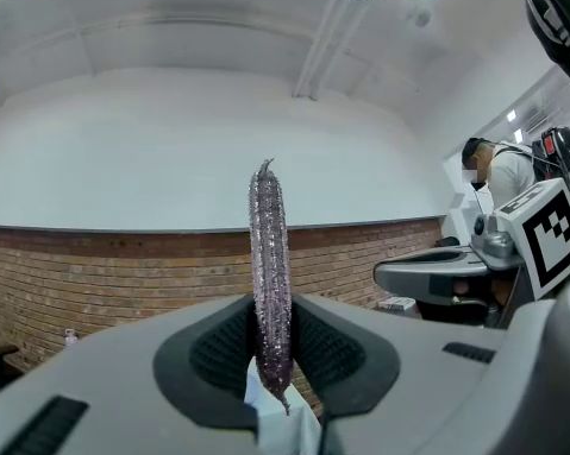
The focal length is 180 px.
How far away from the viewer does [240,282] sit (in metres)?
1.131

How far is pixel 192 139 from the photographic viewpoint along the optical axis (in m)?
1.115

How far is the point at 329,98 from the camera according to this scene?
1850mm

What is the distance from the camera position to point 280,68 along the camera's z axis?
5.332 feet

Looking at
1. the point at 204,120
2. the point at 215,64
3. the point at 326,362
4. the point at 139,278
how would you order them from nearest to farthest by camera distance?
the point at 326,362, the point at 139,278, the point at 204,120, the point at 215,64

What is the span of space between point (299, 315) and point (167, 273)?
3.862 feet

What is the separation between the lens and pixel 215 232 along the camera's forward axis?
107.8 cm

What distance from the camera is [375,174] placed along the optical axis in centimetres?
168.1

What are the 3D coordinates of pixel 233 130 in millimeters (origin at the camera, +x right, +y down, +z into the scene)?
(-401, -773, 1258)

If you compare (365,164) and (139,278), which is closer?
(139,278)

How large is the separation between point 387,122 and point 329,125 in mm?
1249

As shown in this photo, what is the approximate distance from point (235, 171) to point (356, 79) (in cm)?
213.9

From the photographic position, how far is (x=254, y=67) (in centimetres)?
155.0

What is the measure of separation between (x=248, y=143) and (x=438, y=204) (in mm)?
2542

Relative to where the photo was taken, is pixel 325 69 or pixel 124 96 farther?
pixel 325 69

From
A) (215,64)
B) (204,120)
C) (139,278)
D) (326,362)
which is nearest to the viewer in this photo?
(326,362)

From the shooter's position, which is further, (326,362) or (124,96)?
(124,96)

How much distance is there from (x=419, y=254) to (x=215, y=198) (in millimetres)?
1088

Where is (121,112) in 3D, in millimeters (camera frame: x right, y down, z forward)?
(-1344, -926, 954)

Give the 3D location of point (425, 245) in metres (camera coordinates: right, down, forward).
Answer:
(1.713, 0.253, 1.928)

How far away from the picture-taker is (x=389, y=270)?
15.9 centimetres

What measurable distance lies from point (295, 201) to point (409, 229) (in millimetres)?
1534

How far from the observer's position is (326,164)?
1.474 meters
